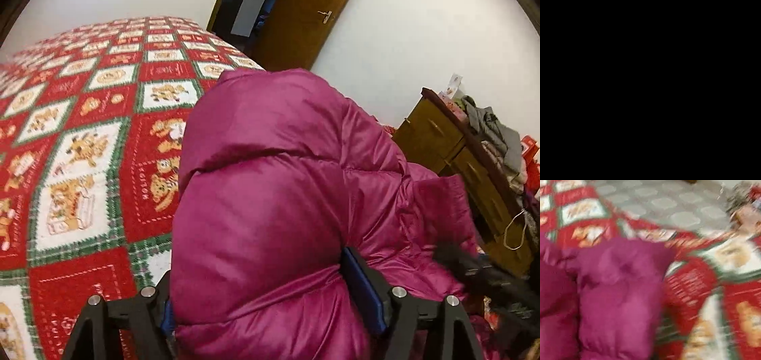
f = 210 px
- Less than 5 feet between the lens and the tiled floor near 661,200? Answer yes or no.
= no
- Need depth of pixel 698,180 from the camera. Measure in feet. Leave out the unit.
= 7.1
- How far off is pixel 596,196 from whoever took this picture? Measure in feet. Leave out the unit.
= 1.4
- Find the distance between pixel 733,188 and the camera. Measure in feet. Leave out the unit.
= 5.4
- Which is nearer to the camera, would you say: pixel 604,232 or pixel 671,220?
= pixel 604,232
- What's the straight distance from pixel 733,188 over to the tiled floor near 661,200? Measure in feet. Leave out the unit.
= 2.2
- Distance from pixel 747,189 to pixel 671,220? Measure in feet. Leave out the unit.
= 2.3
